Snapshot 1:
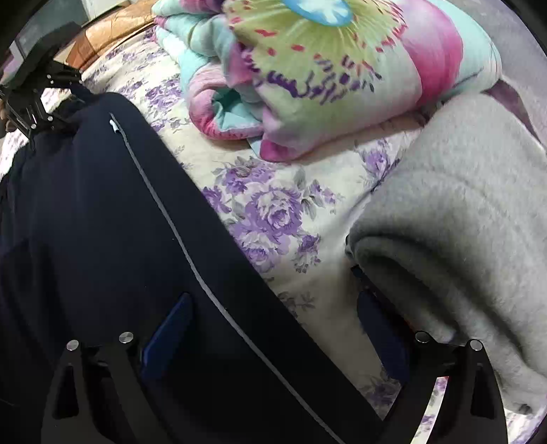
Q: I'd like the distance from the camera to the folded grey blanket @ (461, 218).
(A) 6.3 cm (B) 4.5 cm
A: A
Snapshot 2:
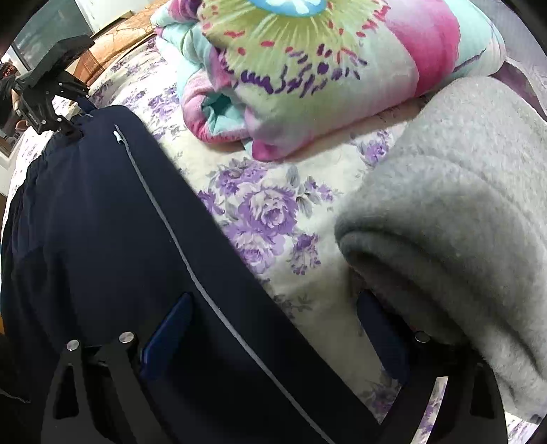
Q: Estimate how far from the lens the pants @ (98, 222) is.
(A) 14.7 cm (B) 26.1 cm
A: A
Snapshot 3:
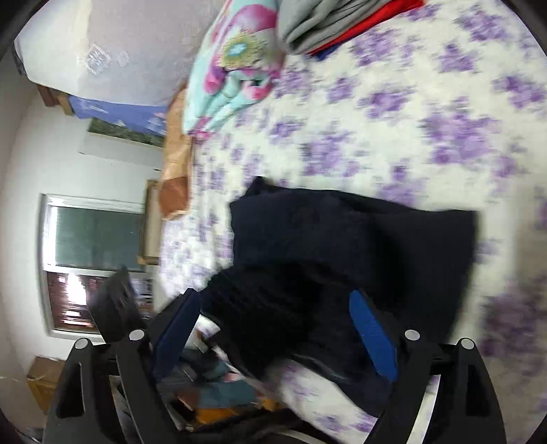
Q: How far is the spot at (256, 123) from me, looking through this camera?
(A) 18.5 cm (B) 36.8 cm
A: B
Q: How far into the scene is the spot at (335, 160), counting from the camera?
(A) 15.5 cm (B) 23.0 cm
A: B
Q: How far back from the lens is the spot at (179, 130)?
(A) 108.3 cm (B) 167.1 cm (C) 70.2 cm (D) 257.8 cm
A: C
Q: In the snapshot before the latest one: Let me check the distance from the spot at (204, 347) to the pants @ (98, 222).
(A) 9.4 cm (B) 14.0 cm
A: B
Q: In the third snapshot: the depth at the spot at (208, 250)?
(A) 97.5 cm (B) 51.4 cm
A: B
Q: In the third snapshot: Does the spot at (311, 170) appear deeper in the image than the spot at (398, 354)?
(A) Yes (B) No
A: A
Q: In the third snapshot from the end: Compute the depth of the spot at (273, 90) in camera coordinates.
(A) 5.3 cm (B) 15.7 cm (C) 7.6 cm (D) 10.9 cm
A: D
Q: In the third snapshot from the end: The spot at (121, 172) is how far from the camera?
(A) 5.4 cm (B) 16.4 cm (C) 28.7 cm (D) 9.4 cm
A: B
